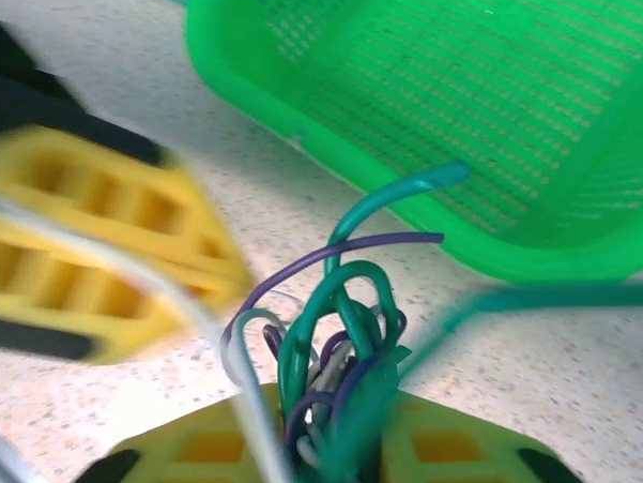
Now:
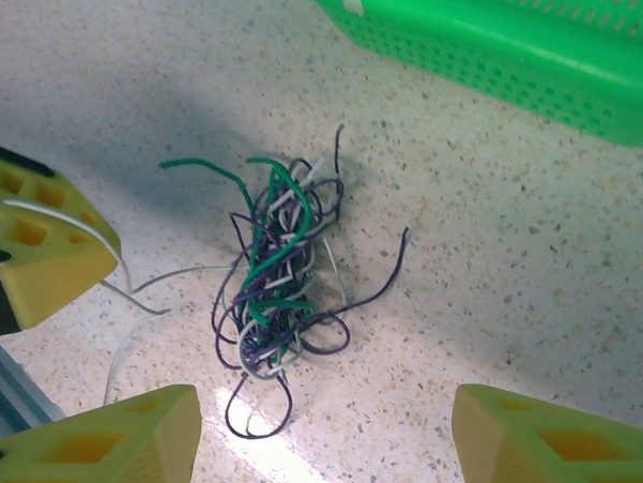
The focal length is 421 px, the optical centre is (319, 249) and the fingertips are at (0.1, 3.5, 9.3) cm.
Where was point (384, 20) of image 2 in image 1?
[316, 160]
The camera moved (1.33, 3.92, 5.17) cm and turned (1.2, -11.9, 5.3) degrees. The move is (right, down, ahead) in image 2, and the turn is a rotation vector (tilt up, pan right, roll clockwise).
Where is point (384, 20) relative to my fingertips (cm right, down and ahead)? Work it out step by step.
In image 1: (316, 160)
Lens distortion: small
Without the rotation = (316, 160) rotated by (-1.2, 11.9, -5.3) degrees = (396, 164)
Parallax in y = 164 - 20 = 144 px
Pixels from centre = 164 - 249 = -85 px
Depth = (focal length * move down - pixels from centre * move ahead) / parallax = (421 * 3.92 - (-85) * 5.17) / 144 = (1650.32 - (-439.45)) / 144 = 2089.77 / 144 = 14.5 cm
Right of the camera = (x - centre x) * depth / focal length = (384 - 319) * 14.5 / 421 = 2.2 cm
Down from the camera = (y - centre y) * depth / focal length = (20 - 249) * 14.5 / 421 = -7.9 cm
Offset = (right, down, depth) - fingertips = (2.2, -7.9, 14.5) - (0.1, 3.5, 9.3) = (2.1, -11.4, 5.2) cm
Between the fingers? no
